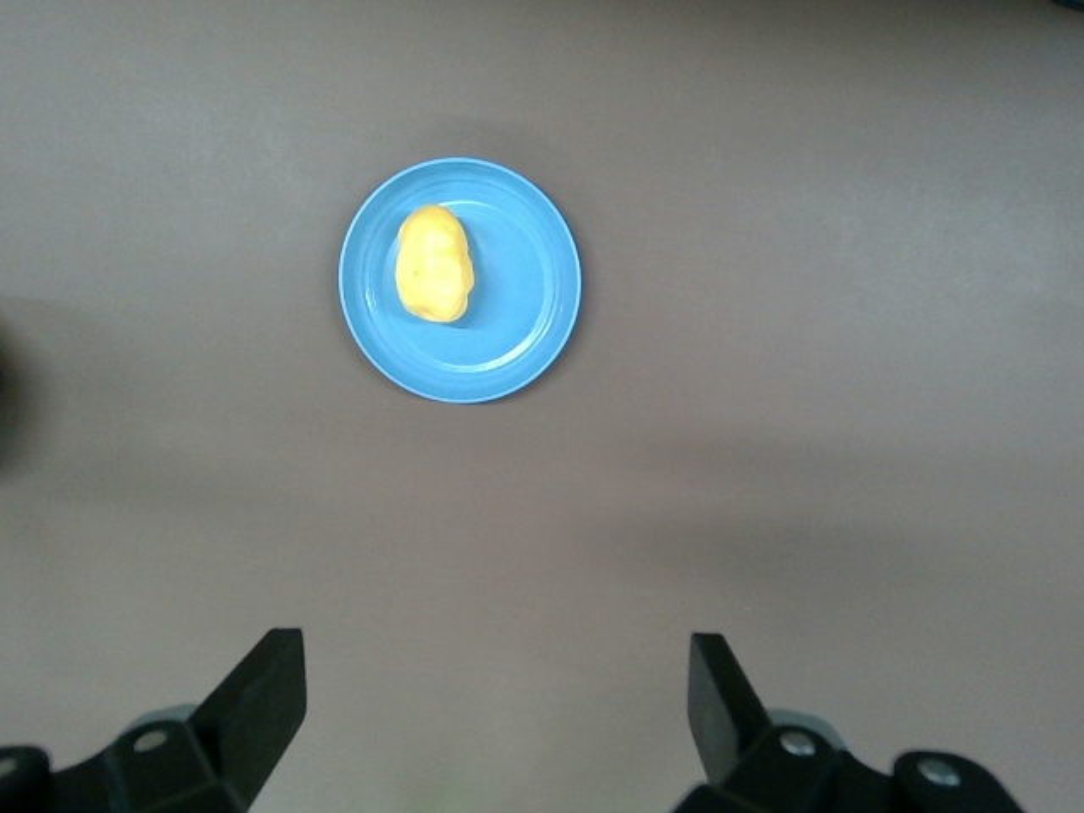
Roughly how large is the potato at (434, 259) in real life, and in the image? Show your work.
Physical size ≈ 8.9 cm
Opposite edges: (434, 205), (434, 320)
Size in pixels = 320 − 205 = 115 px
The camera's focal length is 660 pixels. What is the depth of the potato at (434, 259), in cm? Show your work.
Distance from the camera = focal length × physical size / size in pixels = 660 × 8.9 / 115 = 51.1 cm
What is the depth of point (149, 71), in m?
0.527
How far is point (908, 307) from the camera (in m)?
0.575
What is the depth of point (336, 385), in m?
0.579
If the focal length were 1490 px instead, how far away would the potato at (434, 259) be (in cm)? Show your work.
Distance from the camera = focal length × physical size / size in pixels = 1490 × 8.9 / 115 = 115.3 cm
